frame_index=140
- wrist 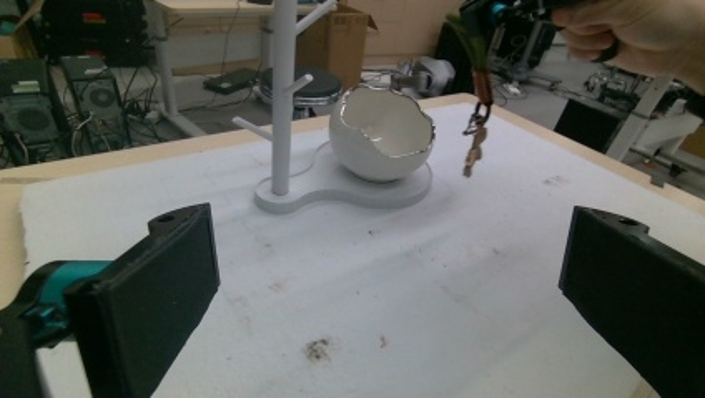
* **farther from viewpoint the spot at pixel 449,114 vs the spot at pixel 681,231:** The spot at pixel 449,114.
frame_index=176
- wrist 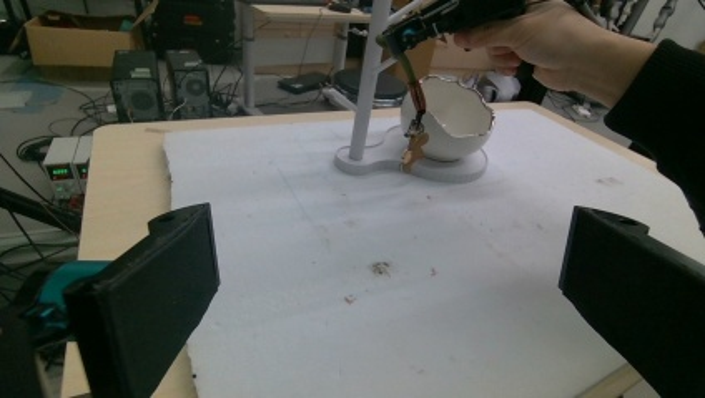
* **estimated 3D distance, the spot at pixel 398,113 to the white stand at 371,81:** 292 millimeters.
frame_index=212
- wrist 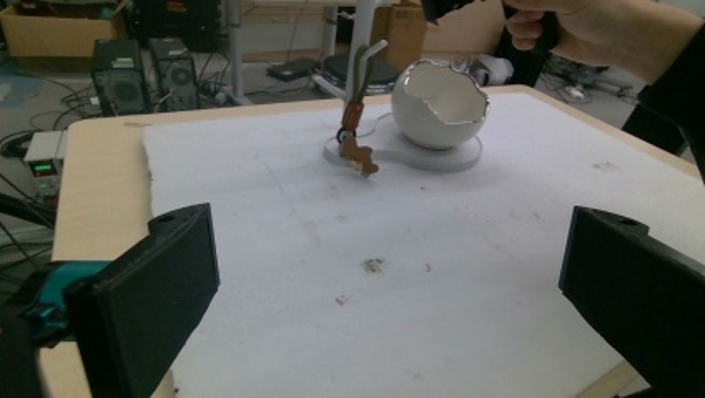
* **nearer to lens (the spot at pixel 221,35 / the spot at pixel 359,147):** The spot at pixel 359,147.
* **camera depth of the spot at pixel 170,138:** 486 millimeters.
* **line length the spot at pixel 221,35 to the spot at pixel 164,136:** 2587 millimeters.
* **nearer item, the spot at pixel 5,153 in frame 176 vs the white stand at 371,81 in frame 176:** The white stand at 371,81 in frame 176.
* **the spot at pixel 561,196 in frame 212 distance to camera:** 499 millimeters.
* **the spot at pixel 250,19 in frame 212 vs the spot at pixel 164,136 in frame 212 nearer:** The spot at pixel 164,136 in frame 212.
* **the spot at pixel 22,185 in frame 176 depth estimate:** 1385 millimeters.
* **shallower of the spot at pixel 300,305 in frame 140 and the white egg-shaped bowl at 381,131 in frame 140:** The spot at pixel 300,305 in frame 140.
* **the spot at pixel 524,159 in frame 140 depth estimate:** 627 millimeters.
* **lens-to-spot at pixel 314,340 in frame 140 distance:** 295 millimeters.
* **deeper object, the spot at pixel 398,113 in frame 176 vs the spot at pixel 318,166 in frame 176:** The spot at pixel 398,113 in frame 176.
